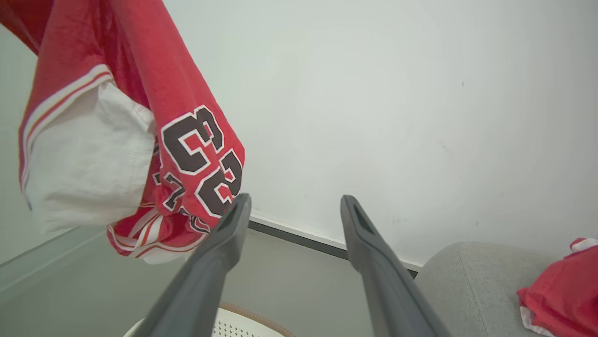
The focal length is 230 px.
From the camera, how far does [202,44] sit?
2.270 feet

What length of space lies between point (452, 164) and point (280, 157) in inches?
19.12

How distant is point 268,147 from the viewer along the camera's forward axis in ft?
2.445

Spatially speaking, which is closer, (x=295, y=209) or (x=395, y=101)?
(x=395, y=101)

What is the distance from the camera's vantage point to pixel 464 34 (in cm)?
47.1

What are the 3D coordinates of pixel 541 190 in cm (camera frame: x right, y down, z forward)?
(59.5, 1.0, 52.3)

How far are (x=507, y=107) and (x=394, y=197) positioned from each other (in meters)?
0.331

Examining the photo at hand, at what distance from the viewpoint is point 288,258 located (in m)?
0.806

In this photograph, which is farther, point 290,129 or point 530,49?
point 290,129

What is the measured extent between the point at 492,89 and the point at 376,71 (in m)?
0.259

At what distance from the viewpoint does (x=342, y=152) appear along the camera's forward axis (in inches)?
26.26

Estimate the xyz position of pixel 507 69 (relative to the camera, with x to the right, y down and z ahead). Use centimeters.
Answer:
(45.2, -25.2, 46.5)

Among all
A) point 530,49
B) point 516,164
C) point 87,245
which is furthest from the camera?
point 87,245

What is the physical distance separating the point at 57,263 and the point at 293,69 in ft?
3.130

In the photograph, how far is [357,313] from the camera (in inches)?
24.76

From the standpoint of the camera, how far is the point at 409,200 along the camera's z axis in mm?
650

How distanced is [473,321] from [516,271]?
118mm

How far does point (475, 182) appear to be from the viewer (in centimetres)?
57.2

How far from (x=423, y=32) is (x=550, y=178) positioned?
1.501 ft

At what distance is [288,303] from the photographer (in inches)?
25.48

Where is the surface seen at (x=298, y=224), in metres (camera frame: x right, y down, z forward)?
(0.001, 0.138, 0.823)

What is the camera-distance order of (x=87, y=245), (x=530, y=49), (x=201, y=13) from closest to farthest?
(x=530, y=49) < (x=201, y=13) < (x=87, y=245)
